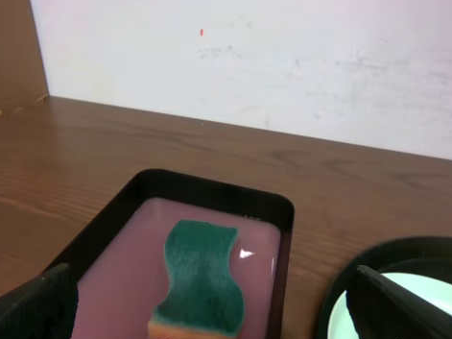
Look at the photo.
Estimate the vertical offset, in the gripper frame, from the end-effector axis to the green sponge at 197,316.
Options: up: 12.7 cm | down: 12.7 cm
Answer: down: 12.7 cm
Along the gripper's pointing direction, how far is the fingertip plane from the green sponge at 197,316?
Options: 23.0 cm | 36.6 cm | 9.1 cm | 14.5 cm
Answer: 9.1 cm
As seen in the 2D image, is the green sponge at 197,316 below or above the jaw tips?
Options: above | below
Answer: below
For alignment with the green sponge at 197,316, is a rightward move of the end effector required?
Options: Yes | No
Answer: No
